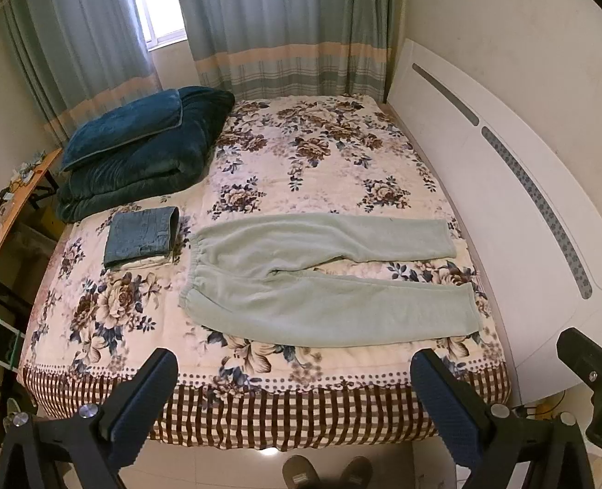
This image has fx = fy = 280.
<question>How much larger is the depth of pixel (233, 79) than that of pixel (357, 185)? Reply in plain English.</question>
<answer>The depth of pixel (233, 79) minus the depth of pixel (357, 185) comes out to 0.55 m.</answer>
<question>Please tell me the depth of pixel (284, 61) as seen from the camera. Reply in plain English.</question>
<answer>The camera sees pixel (284, 61) at a depth of 1.62 m.</answer>
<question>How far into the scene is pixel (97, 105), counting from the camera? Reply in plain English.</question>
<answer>Relative to the camera, pixel (97, 105) sits at a depth of 1.57 m.</answer>
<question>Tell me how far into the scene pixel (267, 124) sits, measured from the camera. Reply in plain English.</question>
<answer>The distance from the camera to pixel (267, 124) is 1.46 m.</answer>
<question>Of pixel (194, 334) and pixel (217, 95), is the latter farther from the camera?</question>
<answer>yes</answer>
